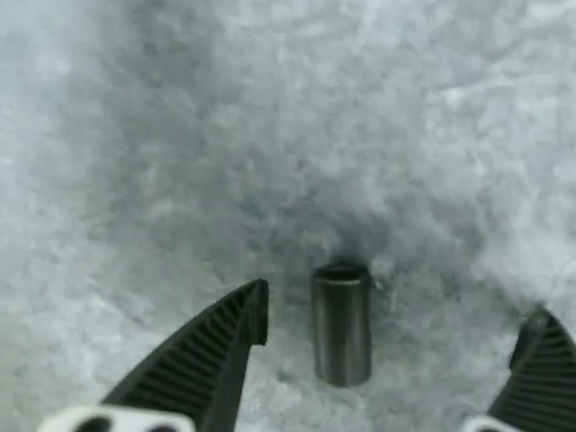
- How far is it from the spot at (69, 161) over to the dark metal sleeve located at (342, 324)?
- 12.7 centimeters
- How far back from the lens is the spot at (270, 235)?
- 14.0 centimeters
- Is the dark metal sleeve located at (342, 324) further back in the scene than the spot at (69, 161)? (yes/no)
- No
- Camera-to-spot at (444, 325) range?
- 12.6 centimeters
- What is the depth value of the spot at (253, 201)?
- 14.0 centimeters
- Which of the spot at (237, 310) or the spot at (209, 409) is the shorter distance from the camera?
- The spot at (209, 409)
